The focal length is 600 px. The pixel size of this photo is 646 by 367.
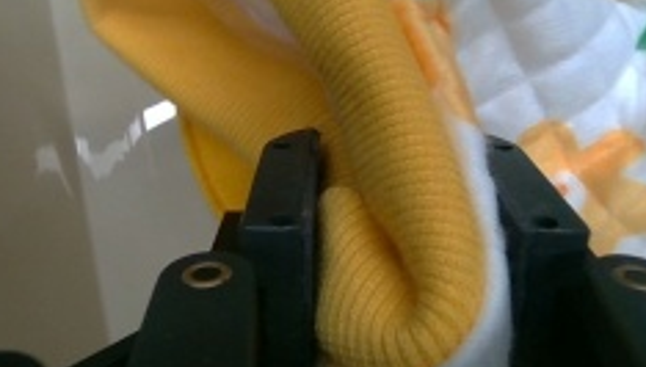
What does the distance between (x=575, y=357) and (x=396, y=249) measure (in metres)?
0.024

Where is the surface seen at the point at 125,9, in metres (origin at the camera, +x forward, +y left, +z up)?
(0.105, 0.035, 0.031)

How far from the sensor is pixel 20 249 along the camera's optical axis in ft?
0.429

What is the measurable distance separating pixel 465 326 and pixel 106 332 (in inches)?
4.63

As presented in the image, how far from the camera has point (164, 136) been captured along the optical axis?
0.553 feet

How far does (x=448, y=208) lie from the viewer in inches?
2.92

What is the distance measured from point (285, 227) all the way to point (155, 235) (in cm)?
9.9

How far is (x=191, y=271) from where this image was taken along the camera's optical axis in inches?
2.81

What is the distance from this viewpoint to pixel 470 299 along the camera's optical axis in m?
0.069

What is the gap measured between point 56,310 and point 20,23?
0.075 meters

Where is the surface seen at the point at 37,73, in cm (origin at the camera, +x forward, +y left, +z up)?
(15.7, 7.5, 2.9)

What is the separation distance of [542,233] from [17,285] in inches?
4.22

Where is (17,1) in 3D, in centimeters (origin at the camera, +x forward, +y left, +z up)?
(15.7, 8.1, 4.9)

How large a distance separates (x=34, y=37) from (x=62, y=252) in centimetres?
6.0

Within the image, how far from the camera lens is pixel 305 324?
0.241ft

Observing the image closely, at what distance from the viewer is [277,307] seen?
0.073 m

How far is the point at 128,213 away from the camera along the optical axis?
0.164 metres

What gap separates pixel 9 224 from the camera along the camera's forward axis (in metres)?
0.129
